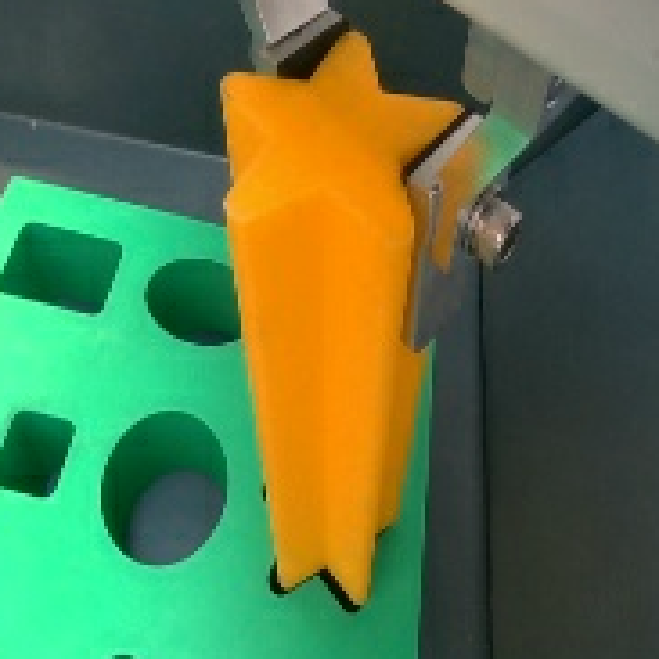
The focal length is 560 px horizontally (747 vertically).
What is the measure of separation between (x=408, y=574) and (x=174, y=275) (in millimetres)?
161

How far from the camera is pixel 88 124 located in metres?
0.388

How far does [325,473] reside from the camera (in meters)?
0.169

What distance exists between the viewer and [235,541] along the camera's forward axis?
0.230m

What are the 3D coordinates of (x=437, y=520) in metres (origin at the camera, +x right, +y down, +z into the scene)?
(0.057, 0.076, 0.294)

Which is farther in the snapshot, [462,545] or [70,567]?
[462,545]

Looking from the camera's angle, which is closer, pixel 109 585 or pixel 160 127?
pixel 109 585

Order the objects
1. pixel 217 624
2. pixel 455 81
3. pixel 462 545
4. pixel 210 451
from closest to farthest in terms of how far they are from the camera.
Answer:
pixel 217 624 → pixel 210 451 → pixel 462 545 → pixel 455 81

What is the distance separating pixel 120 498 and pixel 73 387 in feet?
0.143

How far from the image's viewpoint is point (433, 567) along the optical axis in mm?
283

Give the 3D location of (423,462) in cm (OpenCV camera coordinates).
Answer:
(4.3, 4.6, 25.4)

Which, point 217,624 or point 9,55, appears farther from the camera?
point 9,55

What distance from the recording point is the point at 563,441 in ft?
0.912

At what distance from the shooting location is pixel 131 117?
0.382 m

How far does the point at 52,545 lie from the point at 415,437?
0.157 metres

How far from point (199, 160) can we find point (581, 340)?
0.257m

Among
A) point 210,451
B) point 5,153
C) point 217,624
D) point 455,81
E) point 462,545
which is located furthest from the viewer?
point 5,153

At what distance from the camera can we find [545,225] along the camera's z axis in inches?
13.34

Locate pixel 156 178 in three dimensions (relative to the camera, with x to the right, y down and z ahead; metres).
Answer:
(-0.114, -0.075, 0.377)

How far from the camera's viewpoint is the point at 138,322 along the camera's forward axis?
10.61 inches

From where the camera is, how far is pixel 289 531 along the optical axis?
0.181 metres

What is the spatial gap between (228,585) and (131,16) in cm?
26.6

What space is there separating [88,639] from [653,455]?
0.242m
